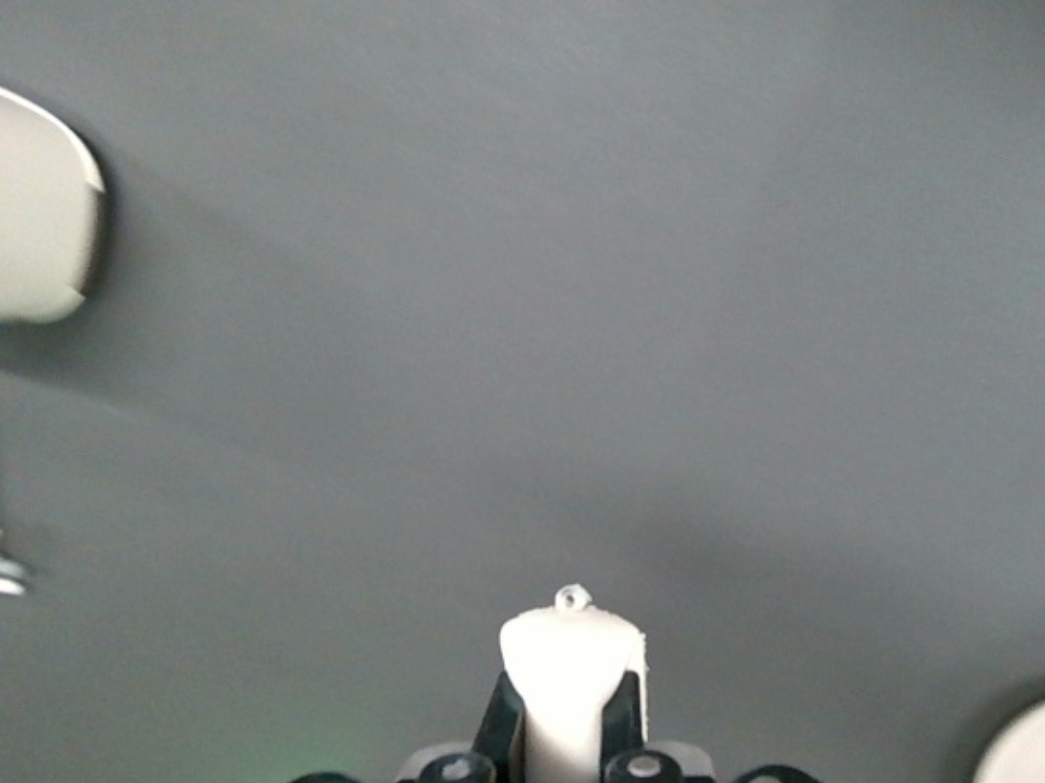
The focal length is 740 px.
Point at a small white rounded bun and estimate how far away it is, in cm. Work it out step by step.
Position in the image: (52, 190)
Edge pixels: (52, 115), (52, 319)
Apparent span = 319 − 115 = 204 px
Physical span ≈ 12.8 cm
Depth = focal length × physical span ÷ apparent span = 740 × 12.8 ÷ 204 = 46.4 cm
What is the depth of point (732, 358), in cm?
50.7
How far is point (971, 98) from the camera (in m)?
0.46
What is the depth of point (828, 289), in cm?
49.2
